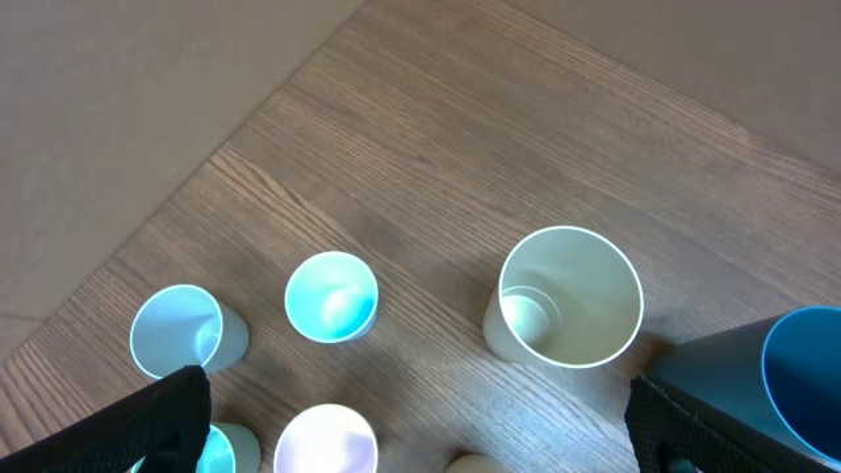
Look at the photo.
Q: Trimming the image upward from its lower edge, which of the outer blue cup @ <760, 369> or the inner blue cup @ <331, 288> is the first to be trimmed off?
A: the outer blue cup
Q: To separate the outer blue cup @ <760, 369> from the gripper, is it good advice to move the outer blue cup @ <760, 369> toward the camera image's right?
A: yes
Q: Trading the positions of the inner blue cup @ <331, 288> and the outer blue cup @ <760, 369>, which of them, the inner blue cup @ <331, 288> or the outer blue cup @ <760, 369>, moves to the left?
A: the outer blue cup
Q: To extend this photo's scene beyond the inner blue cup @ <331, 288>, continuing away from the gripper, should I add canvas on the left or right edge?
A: left
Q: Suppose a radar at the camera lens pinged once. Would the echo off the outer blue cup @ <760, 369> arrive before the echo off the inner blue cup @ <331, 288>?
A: yes
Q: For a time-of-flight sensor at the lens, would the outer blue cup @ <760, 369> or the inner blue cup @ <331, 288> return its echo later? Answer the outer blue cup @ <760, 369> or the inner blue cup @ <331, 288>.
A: the inner blue cup
